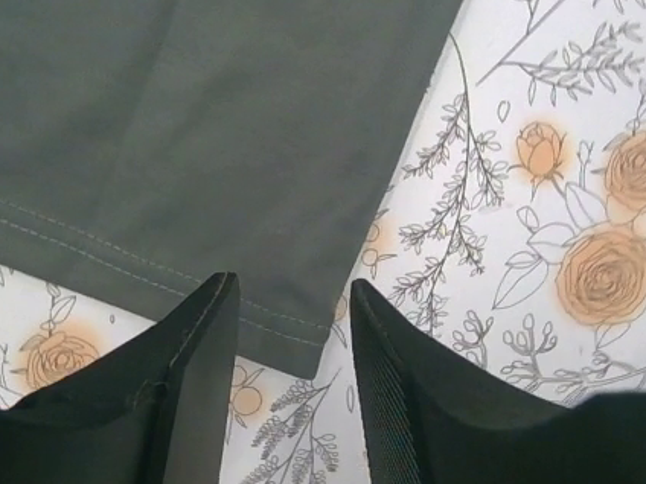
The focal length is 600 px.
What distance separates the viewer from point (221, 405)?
0.420 feet

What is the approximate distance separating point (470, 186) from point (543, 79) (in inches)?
1.76

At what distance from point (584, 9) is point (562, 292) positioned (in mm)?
102

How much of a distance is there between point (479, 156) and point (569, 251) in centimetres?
5.2

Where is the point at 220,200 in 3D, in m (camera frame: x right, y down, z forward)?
(-0.035, -0.014, 0.203)

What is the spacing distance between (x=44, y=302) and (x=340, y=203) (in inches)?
4.28

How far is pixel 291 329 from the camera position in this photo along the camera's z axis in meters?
0.22

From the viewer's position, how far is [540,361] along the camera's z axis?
235mm

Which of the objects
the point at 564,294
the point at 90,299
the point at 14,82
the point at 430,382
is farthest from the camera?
the point at 564,294

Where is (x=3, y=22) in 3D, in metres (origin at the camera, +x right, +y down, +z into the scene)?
(-0.101, -0.070, 0.181)

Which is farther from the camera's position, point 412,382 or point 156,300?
point 156,300

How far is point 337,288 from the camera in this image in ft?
0.71

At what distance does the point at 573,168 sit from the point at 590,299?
0.168 feet

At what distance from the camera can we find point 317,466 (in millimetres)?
233

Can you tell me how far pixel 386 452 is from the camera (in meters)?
0.09

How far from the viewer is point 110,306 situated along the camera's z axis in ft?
0.68

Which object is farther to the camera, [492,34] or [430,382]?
[492,34]

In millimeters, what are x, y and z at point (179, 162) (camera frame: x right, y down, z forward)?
(-49, -27, 199)

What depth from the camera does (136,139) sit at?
0.20 metres

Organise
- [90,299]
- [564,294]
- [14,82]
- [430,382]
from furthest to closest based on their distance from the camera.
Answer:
[564,294]
[90,299]
[14,82]
[430,382]

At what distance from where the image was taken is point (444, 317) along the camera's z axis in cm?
22.6

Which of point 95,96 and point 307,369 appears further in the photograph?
point 307,369

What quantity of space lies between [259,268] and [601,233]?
0.417 ft
